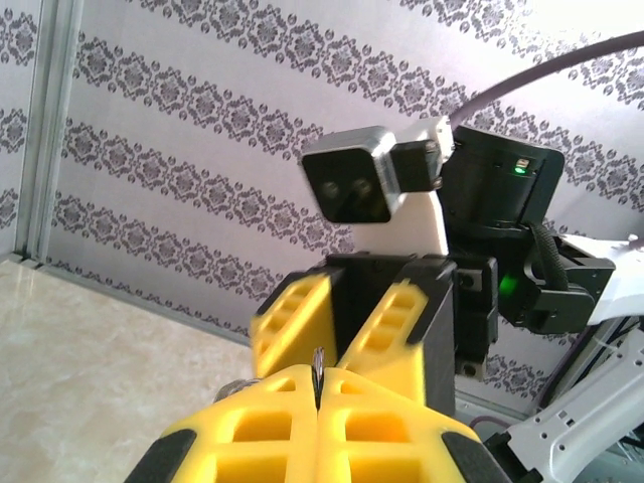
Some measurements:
**Question:** Tell me which of the spot at 336,57 and the spot at 404,134 sits nearer to the lens.
**Answer:** The spot at 404,134

**Question:** Please report the distance between the lens and the spot at 16,175.
**Answer:** 64.2 centimetres

**Question:** Which of the spot at 561,448 and the spot at 639,167 is at the front, depth-wise?
**Answer:** The spot at 561,448

**Question:** How far away does the spot at 625,32 sit from the point where this was shot?
**Answer:** 56.0 centimetres

**Question:** Find the depth of the spot at 124,50.
**Answer:** 60.7 centimetres

**Question:** In the actual world, the spot at 16,175 is how far from the spot at 561,448?
**Answer:** 85.0 centimetres

**Question:** how far is the spot at 404,134 from the spot at 124,50 in real life
**Answer:** 59.4 centimetres

